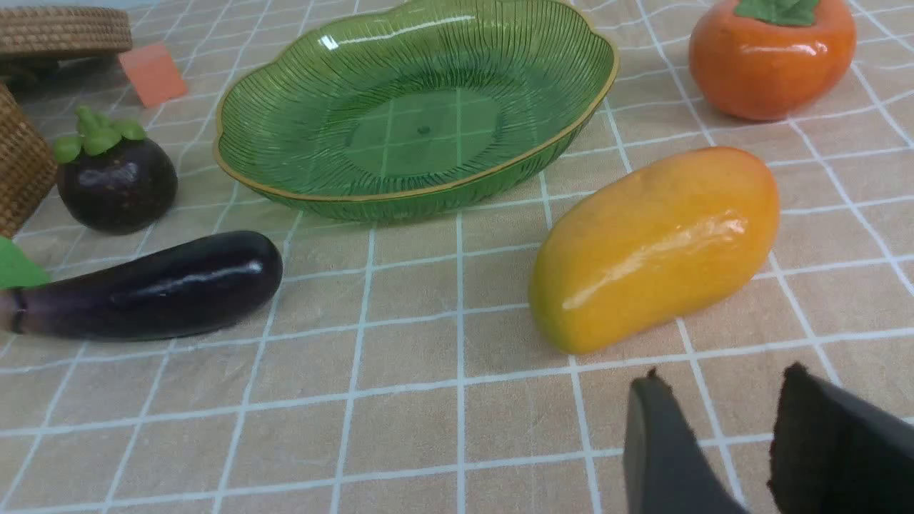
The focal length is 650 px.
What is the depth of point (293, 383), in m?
0.289
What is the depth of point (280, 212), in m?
0.388
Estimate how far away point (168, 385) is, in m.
0.301
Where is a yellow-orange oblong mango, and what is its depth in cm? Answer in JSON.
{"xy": [658, 247], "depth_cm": 24.4}
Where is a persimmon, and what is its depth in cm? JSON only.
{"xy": [772, 47], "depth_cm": 33.5}
